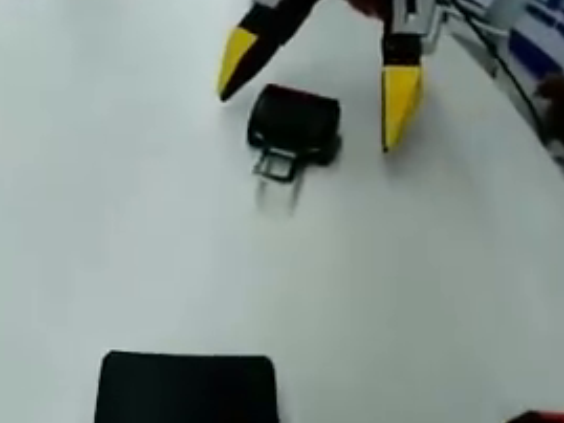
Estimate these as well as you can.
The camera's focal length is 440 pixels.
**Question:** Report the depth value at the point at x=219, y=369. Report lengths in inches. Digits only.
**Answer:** 4.7

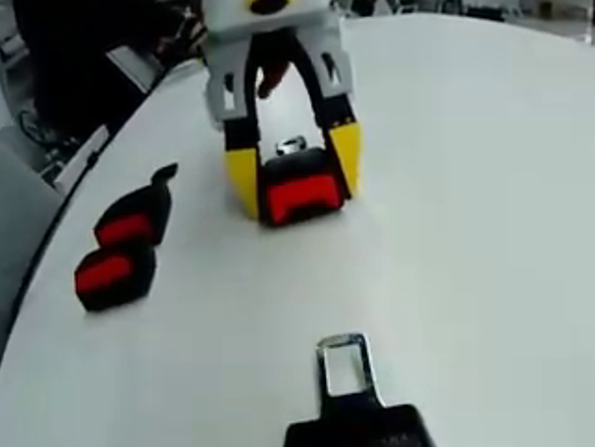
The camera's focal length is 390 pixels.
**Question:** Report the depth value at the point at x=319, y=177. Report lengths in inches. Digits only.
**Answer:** 9.3

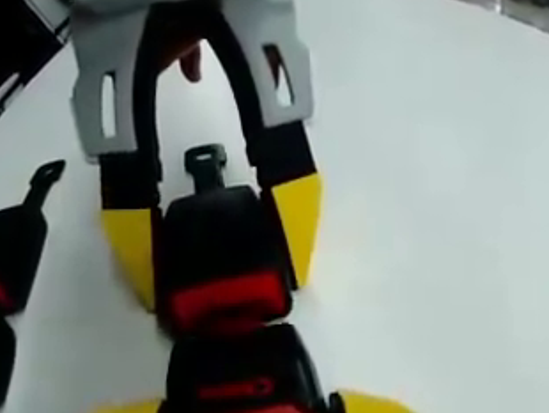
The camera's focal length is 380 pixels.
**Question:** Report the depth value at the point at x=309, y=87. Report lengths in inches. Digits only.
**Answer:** 5.8

